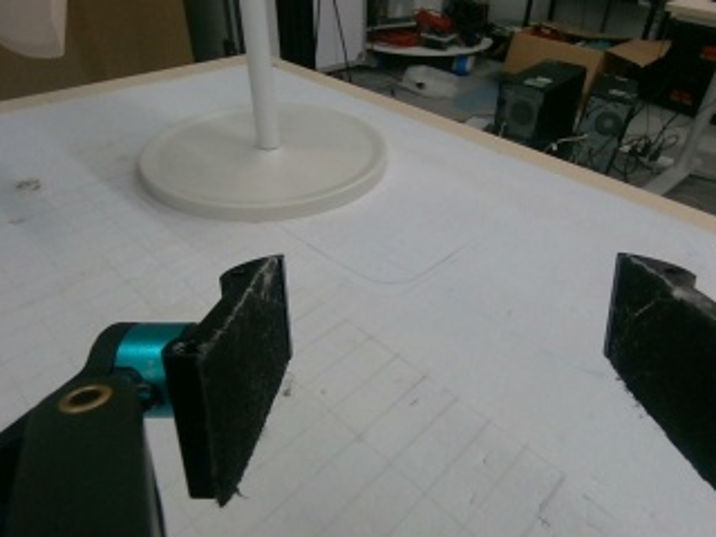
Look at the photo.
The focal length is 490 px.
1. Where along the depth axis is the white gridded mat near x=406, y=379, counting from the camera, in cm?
24.4 centimetres.
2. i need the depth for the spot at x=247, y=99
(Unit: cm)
56.1 centimetres.
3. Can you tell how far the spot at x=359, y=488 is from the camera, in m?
0.200 metres.
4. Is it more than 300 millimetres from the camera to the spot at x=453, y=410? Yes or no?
No.
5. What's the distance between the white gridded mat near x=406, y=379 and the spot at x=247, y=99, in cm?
42.8 centimetres.
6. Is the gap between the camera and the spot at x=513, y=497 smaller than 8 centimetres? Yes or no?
No.
